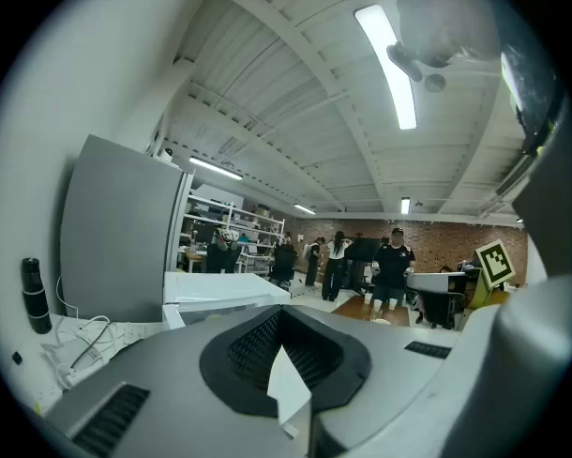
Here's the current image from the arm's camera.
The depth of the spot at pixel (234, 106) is 154.0 centimeters.
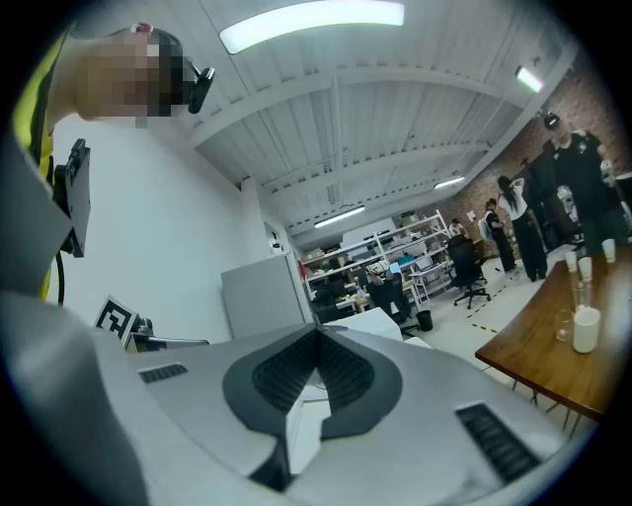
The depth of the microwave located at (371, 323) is 52.5 centimeters.
